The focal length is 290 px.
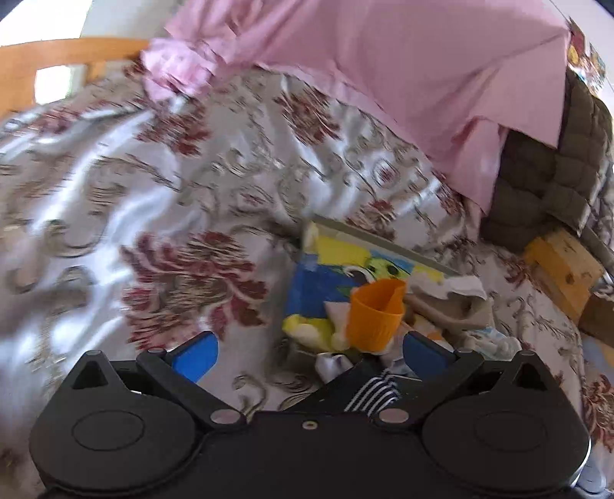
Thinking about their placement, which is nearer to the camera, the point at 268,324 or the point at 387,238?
the point at 268,324

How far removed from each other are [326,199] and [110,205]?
1.114 ft

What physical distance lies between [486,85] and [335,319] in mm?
878

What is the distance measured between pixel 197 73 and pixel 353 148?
41.2 cm

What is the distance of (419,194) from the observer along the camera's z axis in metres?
0.536

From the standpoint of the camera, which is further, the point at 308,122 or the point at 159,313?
the point at 308,122

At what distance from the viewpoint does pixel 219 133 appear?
16.25 inches

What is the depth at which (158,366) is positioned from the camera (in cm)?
7.9

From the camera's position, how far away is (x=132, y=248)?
226mm

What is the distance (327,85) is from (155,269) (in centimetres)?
58.1

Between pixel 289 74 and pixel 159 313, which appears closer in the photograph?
pixel 159 313

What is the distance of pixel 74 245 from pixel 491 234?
2.784 feet

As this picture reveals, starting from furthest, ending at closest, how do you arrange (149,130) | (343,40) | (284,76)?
(343,40) → (284,76) → (149,130)

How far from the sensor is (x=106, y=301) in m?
0.176

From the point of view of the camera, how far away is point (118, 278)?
0.192m

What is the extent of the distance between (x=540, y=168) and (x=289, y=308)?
30.39 inches

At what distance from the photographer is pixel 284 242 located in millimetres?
406

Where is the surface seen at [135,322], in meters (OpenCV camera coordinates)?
(-0.140, 0.046, 0.196)

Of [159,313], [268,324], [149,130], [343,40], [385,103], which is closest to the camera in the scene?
[159,313]

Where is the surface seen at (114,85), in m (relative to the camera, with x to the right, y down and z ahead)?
(-0.354, -0.324, 0.348)

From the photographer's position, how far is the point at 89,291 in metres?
0.159

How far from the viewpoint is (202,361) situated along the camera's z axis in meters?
0.121

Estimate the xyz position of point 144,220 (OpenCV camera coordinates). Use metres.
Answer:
(-0.167, -0.045, 0.250)
